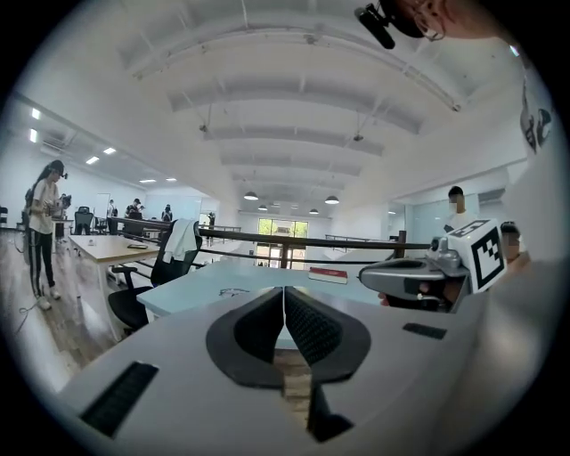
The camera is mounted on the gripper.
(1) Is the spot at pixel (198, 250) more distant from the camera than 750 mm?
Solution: Yes.
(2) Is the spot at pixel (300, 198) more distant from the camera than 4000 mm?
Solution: Yes.
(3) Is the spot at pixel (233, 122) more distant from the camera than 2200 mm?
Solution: Yes.
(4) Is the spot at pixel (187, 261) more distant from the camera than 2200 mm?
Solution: No.
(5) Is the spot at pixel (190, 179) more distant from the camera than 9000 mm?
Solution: No.
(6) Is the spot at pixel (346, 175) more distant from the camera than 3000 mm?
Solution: Yes.
